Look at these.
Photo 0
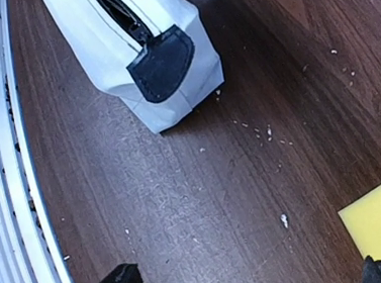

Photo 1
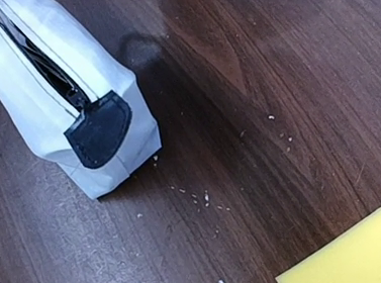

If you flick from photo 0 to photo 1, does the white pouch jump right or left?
left

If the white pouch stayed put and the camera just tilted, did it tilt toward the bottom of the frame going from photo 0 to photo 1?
no

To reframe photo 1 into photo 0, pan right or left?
left

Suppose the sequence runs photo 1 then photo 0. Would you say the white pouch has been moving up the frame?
yes

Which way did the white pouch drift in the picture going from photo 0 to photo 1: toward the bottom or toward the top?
toward the bottom

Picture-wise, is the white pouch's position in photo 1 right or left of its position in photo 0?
left

